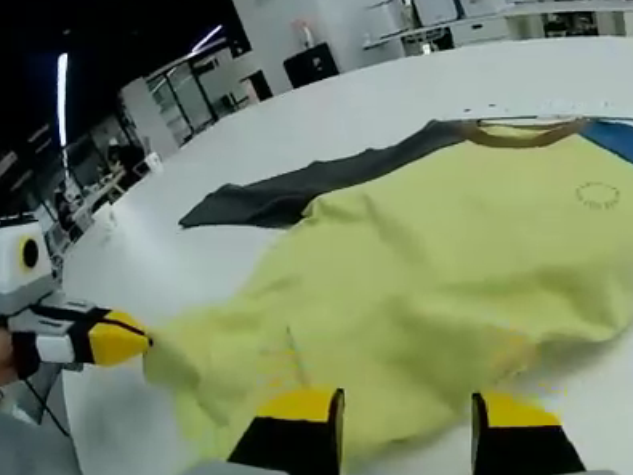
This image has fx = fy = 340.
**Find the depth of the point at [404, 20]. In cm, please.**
206.1

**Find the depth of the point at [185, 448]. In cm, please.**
18.0

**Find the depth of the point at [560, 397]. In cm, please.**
10.4

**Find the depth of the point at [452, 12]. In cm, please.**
172.0

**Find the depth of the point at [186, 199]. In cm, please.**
65.0

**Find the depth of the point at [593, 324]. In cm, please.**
10.7

